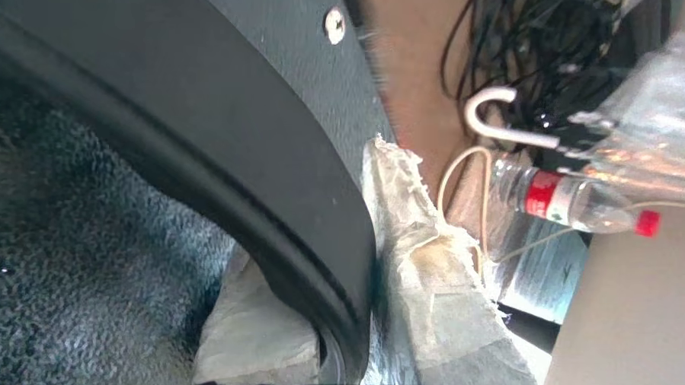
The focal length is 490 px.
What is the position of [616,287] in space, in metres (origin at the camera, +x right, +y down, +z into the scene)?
(0.351, 0.122, 0.668)

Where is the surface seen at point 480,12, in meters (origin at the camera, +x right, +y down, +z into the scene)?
(0.154, -0.204, 0.561)

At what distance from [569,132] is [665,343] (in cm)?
28.5

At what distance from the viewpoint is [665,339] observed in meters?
0.623

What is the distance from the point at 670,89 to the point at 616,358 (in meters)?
0.341

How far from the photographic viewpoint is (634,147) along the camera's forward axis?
0.532m

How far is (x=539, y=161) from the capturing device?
0.668 m

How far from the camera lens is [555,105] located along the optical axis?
0.735 meters

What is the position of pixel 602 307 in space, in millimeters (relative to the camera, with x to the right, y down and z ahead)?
(338, 151, 675)

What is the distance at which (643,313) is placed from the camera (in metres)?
0.643

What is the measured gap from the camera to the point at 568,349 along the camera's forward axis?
69.4cm

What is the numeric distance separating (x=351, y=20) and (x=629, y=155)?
33.6 cm

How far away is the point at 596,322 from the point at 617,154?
0.841 feet

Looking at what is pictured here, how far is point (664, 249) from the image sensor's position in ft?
2.094

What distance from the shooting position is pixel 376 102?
1.516ft

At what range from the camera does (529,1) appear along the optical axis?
0.614m
